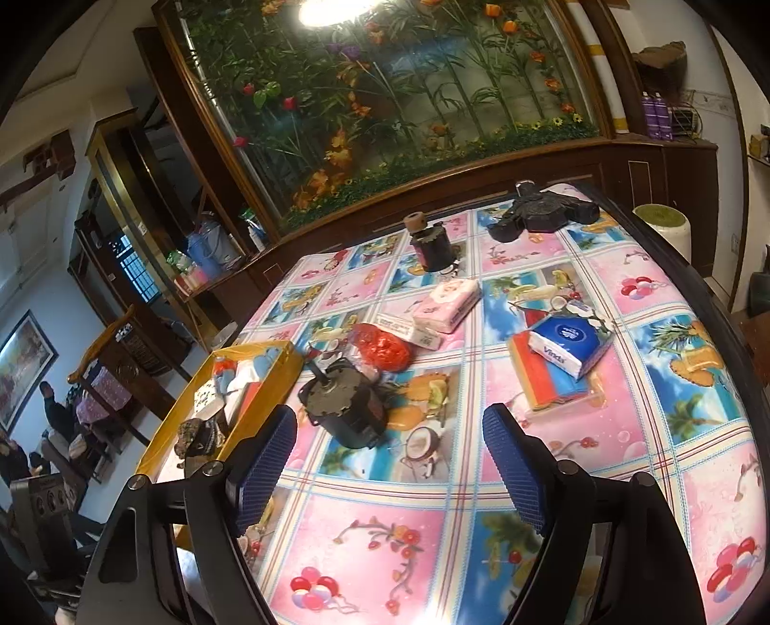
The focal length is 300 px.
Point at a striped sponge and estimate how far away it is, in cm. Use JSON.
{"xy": [544, 385], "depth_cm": 22.7}
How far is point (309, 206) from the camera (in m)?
1.44
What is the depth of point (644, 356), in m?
0.20
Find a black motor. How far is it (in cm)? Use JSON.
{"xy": [347, 409], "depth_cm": 24.5}
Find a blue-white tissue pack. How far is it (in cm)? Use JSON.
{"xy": [568, 346], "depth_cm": 21.0}
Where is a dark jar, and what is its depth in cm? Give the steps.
Location: (433, 245)
Opposite edges: (419, 212), (441, 271)
Size in the image = √((441 − 419)² + (271 − 212)²) = 63 px
True size ≈ 10.0 cm
Depth = focal length × true size / size in the image = 300 × 10.0 / 63 = 47.6 cm
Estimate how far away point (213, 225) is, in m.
1.54
